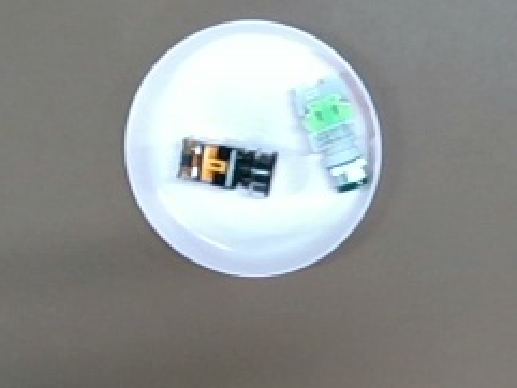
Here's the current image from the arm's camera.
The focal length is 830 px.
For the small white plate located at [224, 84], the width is 0.18 meters.
